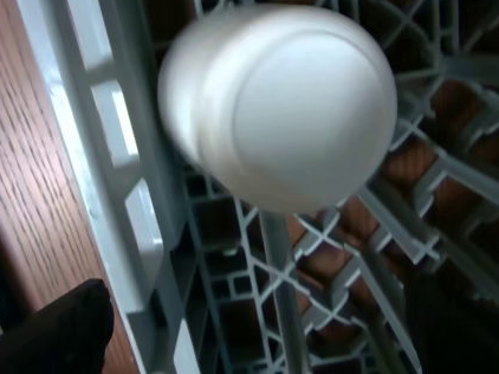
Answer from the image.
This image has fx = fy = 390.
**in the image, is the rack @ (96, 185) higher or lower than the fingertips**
higher

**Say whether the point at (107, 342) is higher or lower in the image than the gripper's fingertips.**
lower

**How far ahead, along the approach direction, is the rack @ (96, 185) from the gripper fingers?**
3.8 cm

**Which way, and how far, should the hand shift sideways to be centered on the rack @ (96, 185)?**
5.0 cm left

